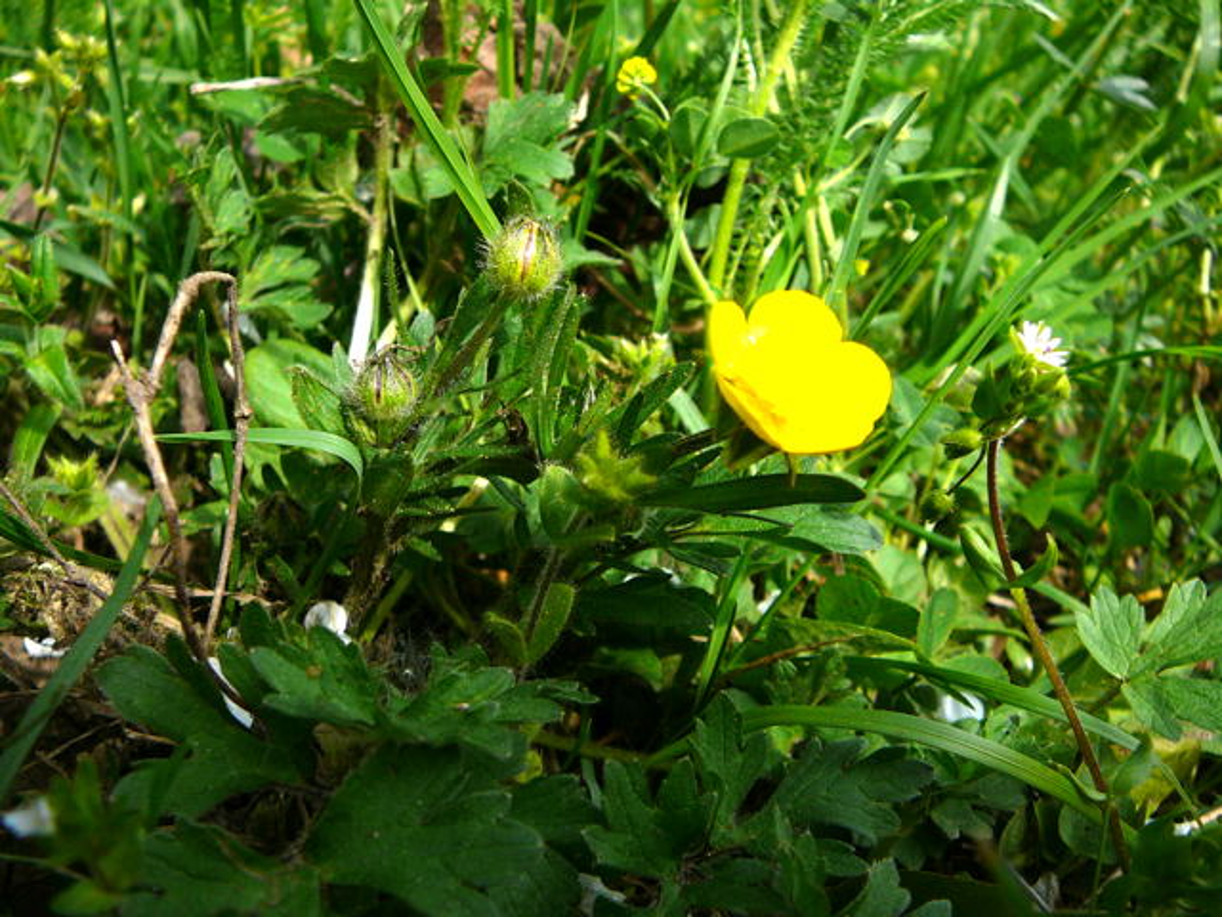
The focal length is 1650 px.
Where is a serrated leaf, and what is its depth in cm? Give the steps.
Position in the image: (191, 728)
Opposite edges: (111, 660), (256, 788)
Span in pixels = √((256 - 111)² + (788 - 660)²) = 193 px
True span ≈ 2.2 cm
Depth = focal length · true span / span in pixels = 1650 · 2.2 / 193 = 18.8 cm
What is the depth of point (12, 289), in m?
0.25
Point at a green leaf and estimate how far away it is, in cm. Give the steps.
Position in the image: (934, 740)
Opposite edges: (743, 713), (1098, 809)
Span in pixels = √((1098 - 743)² + (809 - 713)²) = 368 px
True span ≈ 4.6 cm
Depth = focal length · true span / span in pixels = 1650 · 4.6 / 368 = 20.6 cm
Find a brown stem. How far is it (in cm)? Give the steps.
Position in the image: (157, 463)
Opposite edges: (184, 283), (230, 696)
Span in pixels = √((230 - 184)² + (696 - 283)²) = 416 px
True span ≈ 5.0 cm
Depth = focal length · true span / span in pixels = 1650 · 5.0 / 416 = 19.8 cm
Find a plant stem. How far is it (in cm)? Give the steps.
Position in the image: (1045, 654)
Opposite edges: (991, 440), (1125, 868)
Span in pixels = √((1125 - 991)² + (868 - 440)²) = 448 px
True span ≈ 6.0 cm
Depth = focal length · true span / span in pixels = 1650 · 6.0 / 448 = 22.1 cm
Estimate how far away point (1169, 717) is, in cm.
21.5
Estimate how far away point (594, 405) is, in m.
0.21
